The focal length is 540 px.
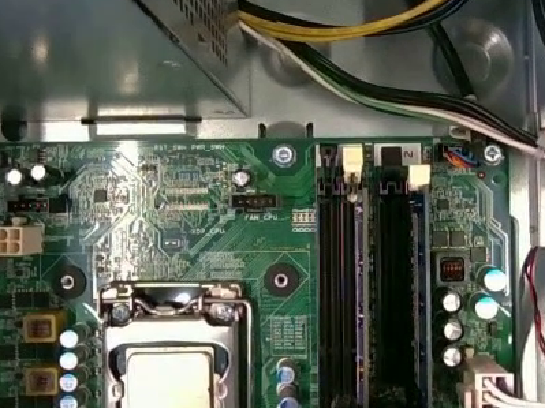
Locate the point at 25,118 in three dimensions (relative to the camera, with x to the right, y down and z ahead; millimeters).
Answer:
(-87, -31, 201)

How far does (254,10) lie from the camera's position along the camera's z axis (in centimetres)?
17.8

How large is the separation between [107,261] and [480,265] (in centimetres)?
12.9

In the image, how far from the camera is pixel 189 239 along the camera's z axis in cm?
19.3

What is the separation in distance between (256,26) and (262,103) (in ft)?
0.103

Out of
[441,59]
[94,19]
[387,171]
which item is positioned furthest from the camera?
[441,59]

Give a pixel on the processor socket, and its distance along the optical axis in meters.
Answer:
(171, 386), 0.188 meters

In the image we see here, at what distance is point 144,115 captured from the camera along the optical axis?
0.645 feet

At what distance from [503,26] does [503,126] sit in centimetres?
4.5

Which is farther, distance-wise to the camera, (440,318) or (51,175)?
(51,175)

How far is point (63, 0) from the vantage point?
8.8 centimetres

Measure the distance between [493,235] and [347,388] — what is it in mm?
72

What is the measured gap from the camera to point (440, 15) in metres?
0.146

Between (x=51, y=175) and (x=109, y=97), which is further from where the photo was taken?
(x=51, y=175)

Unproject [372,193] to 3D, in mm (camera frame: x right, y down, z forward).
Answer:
(32, -4, 172)

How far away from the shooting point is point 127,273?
196 mm

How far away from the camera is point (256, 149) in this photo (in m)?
0.192

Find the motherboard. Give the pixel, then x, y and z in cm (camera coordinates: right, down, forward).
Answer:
(171, 217), at (-3.5, 0.5, 19.4)

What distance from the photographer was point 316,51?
7.71 inches
